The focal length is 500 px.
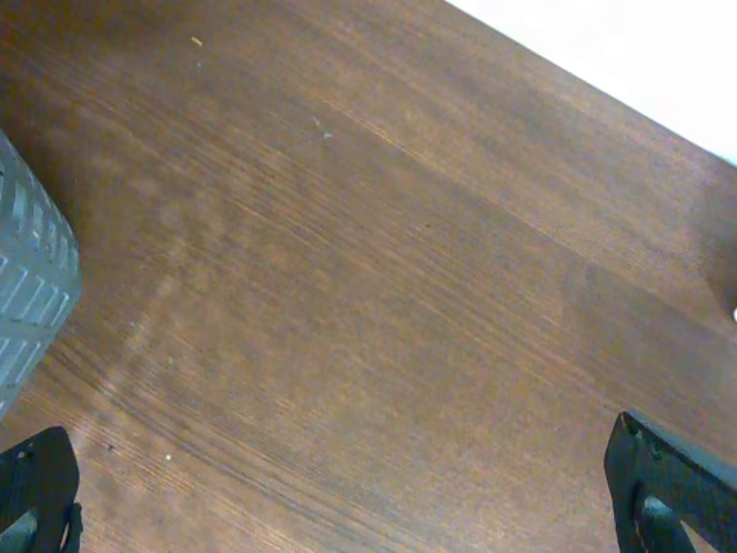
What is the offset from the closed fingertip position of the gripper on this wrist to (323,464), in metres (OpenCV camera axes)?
(-0.022, 0.092, 0.237)

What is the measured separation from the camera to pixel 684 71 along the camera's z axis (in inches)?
15.70

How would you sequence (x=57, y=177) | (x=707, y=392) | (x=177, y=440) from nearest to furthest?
(x=177, y=440) → (x=57, y=177) → (x=707, y=392)

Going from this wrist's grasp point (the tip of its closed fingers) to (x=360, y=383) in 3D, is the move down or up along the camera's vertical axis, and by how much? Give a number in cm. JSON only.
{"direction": "down", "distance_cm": 4.1}

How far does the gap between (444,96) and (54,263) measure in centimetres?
31.5

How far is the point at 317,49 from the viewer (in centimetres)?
40.3

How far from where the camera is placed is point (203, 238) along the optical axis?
351mm

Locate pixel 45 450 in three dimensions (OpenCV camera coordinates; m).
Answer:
(-0.055, 0.030, 0.081)

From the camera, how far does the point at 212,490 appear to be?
1.033ft

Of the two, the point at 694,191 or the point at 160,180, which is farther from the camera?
the point at 694,191

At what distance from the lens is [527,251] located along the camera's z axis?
1.304ft

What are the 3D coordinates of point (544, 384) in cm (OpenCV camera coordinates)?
(12.8, 7.9, 37.5)

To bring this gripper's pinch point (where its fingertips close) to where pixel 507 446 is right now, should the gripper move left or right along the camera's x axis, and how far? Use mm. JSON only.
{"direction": "right", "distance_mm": 106}

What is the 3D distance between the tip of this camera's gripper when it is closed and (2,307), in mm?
205

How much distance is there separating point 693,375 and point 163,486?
39.6 centimetres

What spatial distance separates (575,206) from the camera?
1.360 feet

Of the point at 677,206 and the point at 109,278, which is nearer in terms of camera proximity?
the point at 109,278

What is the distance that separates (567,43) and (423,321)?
265 mm

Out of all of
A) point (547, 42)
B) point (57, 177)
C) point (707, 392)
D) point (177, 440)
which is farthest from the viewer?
point (547, 42)

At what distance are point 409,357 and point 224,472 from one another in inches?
5.80

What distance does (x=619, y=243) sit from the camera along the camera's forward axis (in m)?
0.415

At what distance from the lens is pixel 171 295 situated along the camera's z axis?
33.7 centimetres

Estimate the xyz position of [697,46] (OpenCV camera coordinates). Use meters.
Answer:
(0.238, -0.166, 0.378)

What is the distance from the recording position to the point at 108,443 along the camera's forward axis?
0.309m

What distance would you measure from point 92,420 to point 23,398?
0.047 meters

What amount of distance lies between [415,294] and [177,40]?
0.894ft

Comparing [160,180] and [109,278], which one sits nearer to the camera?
[109,278]
